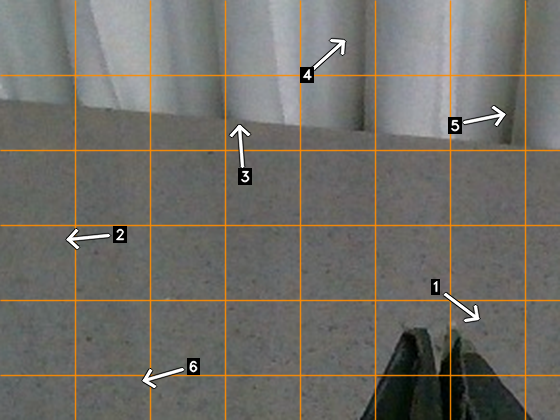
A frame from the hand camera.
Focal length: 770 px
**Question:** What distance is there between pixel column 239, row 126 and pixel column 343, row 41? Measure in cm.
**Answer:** Approximately 13.0 centimetres.

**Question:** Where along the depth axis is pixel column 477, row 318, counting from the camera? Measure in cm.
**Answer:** Approximately 47.6 centimetres.

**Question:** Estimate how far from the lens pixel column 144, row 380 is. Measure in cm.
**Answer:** Approximately 44.6 centimetres.

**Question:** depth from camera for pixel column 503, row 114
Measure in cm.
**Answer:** Approximately 69.0 centimetres.

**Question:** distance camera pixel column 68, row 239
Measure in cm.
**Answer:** Approximately 57.5 centimetres.

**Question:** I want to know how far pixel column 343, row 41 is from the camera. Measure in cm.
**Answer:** Approximately 68.7 centimetres.

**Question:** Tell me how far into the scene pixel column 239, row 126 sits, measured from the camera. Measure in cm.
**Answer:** Approximately 73.9 centimetres.

